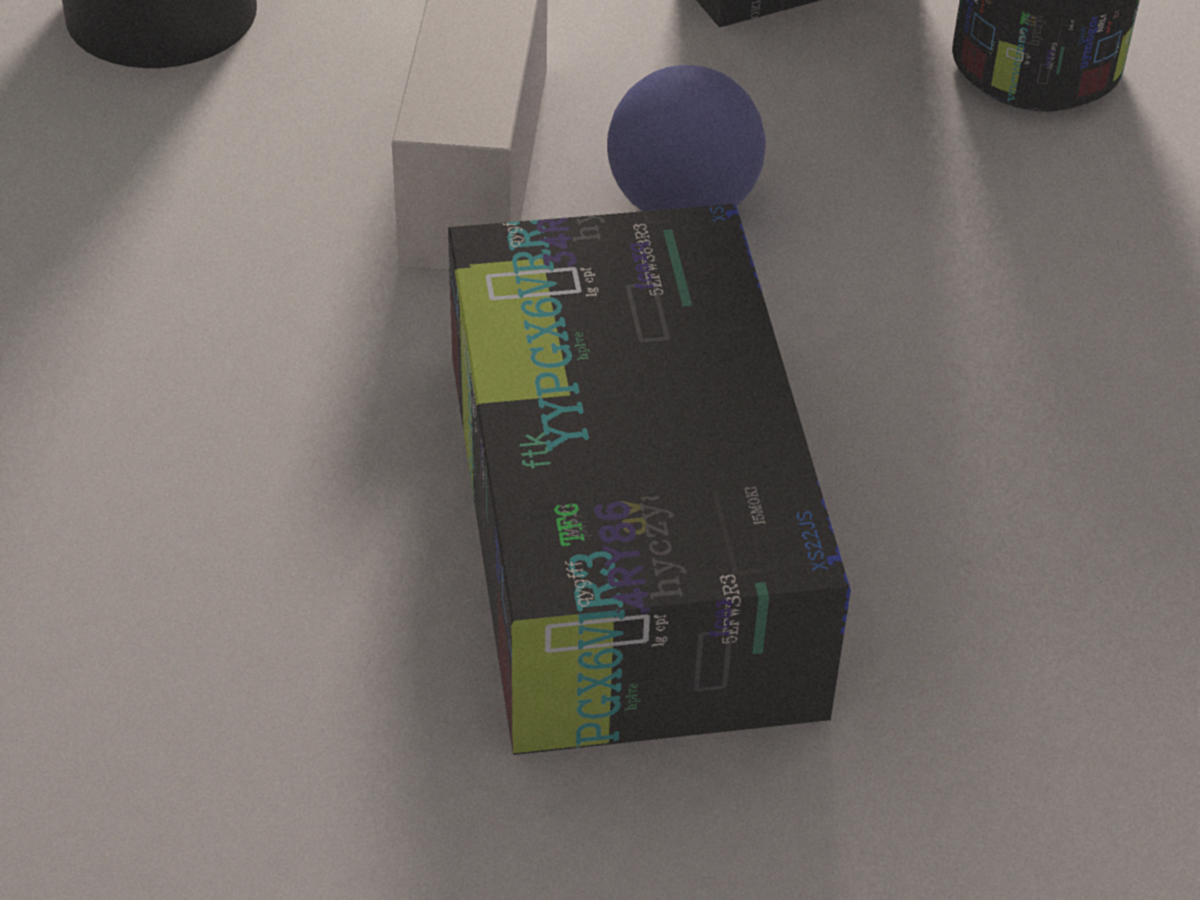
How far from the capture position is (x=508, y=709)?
0.664 meters

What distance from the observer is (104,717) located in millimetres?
671

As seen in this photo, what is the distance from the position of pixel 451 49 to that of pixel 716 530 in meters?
0.245

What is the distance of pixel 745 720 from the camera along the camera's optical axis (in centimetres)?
66.9

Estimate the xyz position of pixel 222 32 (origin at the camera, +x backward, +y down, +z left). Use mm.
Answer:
(-891, -163, 147)

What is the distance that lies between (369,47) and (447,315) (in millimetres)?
159

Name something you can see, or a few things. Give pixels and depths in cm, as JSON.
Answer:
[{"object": "block", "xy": [467, 122], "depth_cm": 77.8}]

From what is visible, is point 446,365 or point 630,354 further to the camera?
point 446,365

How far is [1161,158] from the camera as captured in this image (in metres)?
0.864

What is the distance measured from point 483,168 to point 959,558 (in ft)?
0.681

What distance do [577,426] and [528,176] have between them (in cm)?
20.0

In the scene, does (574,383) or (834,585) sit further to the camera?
(574,383)

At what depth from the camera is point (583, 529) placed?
645 millimetres

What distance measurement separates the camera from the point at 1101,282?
814 mm

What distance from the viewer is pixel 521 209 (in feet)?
2.720

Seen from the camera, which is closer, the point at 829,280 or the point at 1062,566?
the point at 1062,566

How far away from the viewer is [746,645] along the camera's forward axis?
0.643 metres

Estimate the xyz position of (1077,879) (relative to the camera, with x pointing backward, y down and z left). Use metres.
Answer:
(-0.639, 0.120, -0.134)
